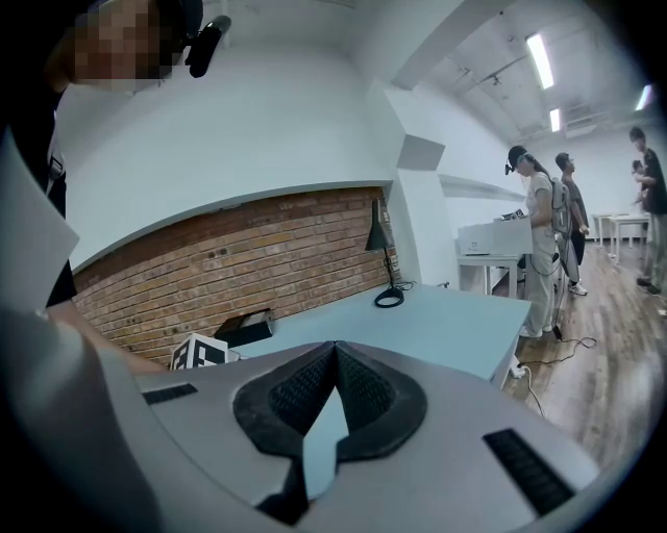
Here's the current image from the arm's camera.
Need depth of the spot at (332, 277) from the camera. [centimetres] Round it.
About 95 centimetres.
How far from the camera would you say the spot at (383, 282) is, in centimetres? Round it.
Maybe 107 centimetres.
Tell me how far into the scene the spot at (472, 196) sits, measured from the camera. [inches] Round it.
Maybe 58 inches.
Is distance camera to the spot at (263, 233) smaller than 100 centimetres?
yes
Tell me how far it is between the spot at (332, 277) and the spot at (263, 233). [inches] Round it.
Roughly 19 inches.
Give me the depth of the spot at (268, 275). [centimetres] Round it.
Roughly 84 centimetres.
